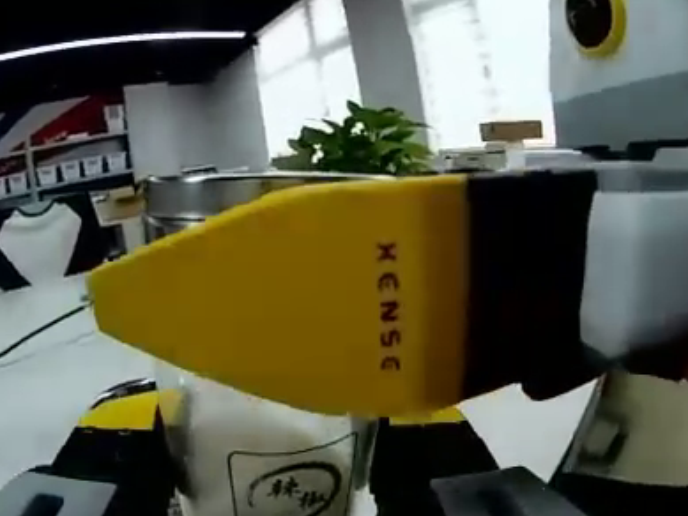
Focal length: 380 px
1. What depth does the camera see the spot at pixel (437, 85) at? Give it in cm. Round it. Just the number.
236
2. What depth does the camera see the spot at pixel (282, 13) at? Give it in cm. Round it. Just the number.
332
3. What depth does the camera see the potted plant near (359, 140) at? Give it in cm. Round it. Just the number.
87
